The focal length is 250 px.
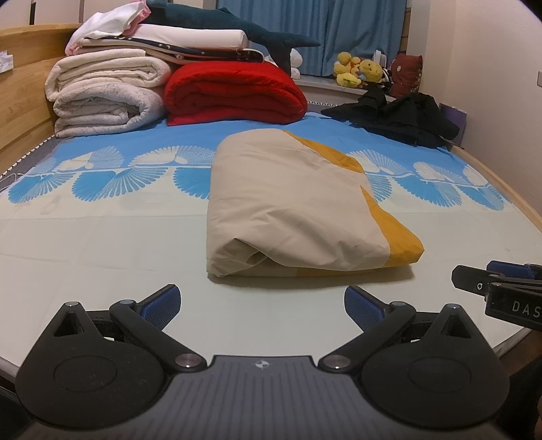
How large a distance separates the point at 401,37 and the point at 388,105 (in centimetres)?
137.6

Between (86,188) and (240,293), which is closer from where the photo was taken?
(240,293)

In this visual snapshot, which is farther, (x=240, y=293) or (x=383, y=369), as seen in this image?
(x=240, y=293)

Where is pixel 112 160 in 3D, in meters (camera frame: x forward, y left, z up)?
(0.630, 0.456, 0.199)

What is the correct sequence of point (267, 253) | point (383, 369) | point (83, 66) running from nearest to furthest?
point (383, 369)
point (267, 253)
point (83, 66)

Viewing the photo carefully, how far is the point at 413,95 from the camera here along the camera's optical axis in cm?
97.7

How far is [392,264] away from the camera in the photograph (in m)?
0.332

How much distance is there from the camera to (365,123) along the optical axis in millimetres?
1054

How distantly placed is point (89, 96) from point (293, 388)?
1137 millimetres

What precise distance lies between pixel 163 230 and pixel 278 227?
0.722ft

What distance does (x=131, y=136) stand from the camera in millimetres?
792

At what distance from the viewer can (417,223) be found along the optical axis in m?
0.485

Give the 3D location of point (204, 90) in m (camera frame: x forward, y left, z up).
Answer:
(0.820, 0.229, 0.510)

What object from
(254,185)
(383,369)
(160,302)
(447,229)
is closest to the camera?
(383,369)

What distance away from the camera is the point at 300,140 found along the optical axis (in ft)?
1.752

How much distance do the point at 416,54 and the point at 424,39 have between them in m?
0.151

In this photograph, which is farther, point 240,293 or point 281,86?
point 281,86

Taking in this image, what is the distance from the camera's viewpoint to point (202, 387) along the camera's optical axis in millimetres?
49

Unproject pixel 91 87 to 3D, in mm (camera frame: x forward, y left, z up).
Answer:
(708, 695, 557)

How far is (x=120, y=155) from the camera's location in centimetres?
65.6

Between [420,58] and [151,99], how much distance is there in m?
1.621

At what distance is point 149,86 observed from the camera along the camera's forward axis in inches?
31.83

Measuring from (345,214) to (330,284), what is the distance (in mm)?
102
